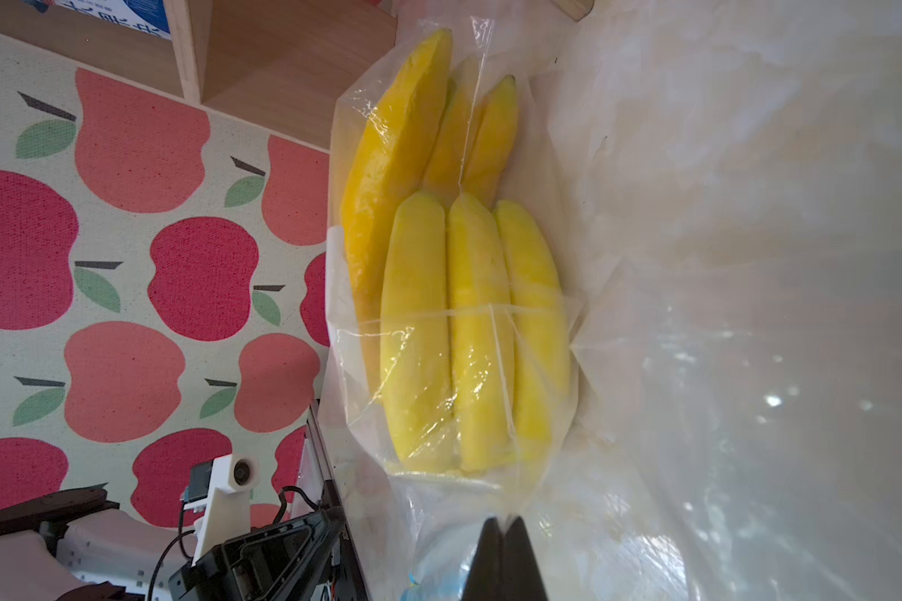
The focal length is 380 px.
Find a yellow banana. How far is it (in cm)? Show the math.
Pixel: (479, 297)
Opposite edges: (476, 198), (487, 468)
Size in pixels = sqrt((487 - 476)^2 + (468 - 198)^2) = 270 px
Physical size: about 13.5 cm
Distance from the camera = focal length * physical size / size in pixels = 380 * 13.5 / 270 = 19.0 cm
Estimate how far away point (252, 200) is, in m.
0.600
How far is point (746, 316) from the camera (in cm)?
14.2
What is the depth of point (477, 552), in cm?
8.2
